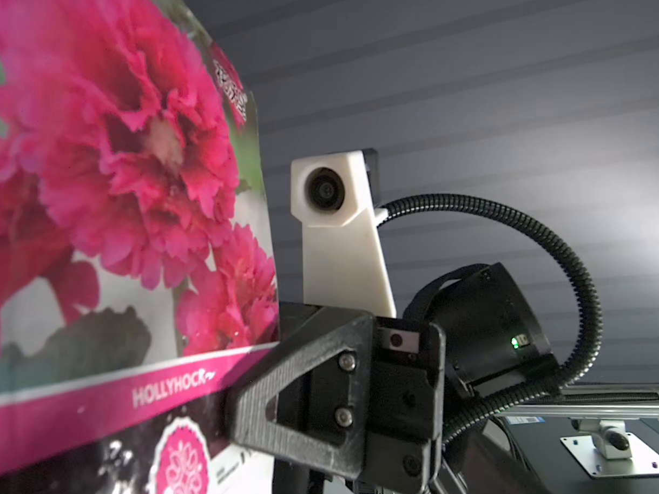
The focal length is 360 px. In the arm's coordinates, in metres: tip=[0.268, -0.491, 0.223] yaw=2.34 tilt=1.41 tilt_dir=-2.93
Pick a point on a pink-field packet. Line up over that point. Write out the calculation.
Pink-field packet: pixel (87, 285)
Where the gripper would land: (210, 457)
Gap right in the image ≈ -0.052 m
Gap up in the image ≈ 0.025 m
Image right, in the arm's axes = (cos(yaw), sin(yaw)) = (cos(2.34), sin(2.34)) = (-0.696, 0.718)
Image up, in the arm's axes = (-sin(yaw), cos(yaw)) = (-0.718, -0.696)
Move = gap right × image right + gap up × image up = -0.052 × (-0.696, 0.718) + 0.025 × (-0.718, -0.696) = (0.018, -0.055) m
Target = tip + move = (0.268, -0.491) + (0.018, -0.055) = (0.286, -0.546) m
Length of the move = √(0.018² + (-0.055)²) = 0.058 m
Lined up already (within 0.02 m)? 0.058 ≥ 0.02, so no
